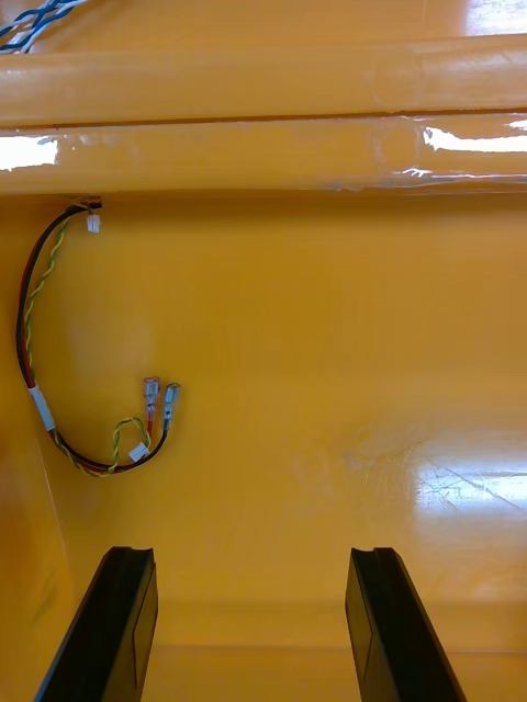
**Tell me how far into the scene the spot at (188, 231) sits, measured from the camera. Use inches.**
7.0

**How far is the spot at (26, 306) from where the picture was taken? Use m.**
0.191

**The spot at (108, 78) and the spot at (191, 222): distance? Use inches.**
3.0

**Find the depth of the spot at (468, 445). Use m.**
0.211

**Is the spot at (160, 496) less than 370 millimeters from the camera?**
Yep.

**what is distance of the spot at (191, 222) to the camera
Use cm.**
17.7

